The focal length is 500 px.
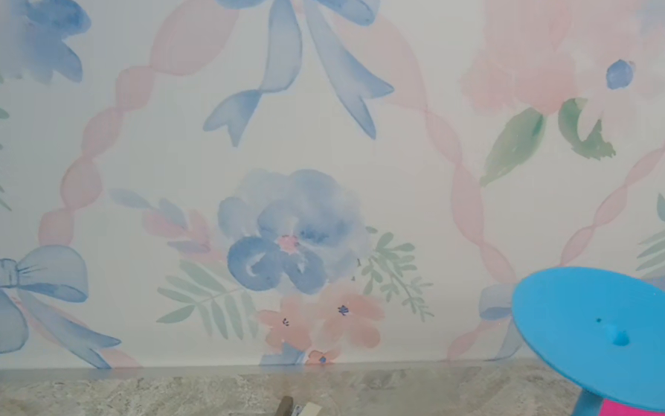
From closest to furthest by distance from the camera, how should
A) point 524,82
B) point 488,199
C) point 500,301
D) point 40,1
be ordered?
point 40,1, point 524,82, point 488,199, point 500,301

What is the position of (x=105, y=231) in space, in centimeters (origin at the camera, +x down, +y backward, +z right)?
(2.8, -54.0, -21.1)

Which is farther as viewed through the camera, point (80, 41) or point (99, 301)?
point (99, 301)

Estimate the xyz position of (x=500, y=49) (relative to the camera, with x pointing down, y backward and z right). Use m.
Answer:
(-0.139, -0.489, 0.164)

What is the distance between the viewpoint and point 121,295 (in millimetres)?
566

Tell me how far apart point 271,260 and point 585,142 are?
1.179 feet

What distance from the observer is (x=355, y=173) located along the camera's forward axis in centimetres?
52.8

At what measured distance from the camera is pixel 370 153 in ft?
1.712

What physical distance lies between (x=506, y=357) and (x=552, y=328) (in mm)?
494

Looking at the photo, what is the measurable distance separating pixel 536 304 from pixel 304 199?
0.385 m

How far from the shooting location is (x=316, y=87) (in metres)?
0.498

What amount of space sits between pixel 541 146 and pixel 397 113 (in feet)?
0.524

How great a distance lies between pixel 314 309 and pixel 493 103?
287 mm

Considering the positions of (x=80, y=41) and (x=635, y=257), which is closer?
(x=80, y=41)

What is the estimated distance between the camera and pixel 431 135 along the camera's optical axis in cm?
51.7

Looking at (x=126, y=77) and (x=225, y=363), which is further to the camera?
(x=225, y=363)

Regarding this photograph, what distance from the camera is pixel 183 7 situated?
0.471 m

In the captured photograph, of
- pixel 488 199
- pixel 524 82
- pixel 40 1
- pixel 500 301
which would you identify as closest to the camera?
pixel 40 1

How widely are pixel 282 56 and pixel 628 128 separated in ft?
1.187

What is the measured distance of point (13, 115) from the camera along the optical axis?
497 mm

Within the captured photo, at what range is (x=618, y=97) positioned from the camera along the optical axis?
19.83 inches

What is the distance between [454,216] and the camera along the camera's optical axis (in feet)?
1.801

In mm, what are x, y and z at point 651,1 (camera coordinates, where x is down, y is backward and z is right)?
(-186, -473, 308)
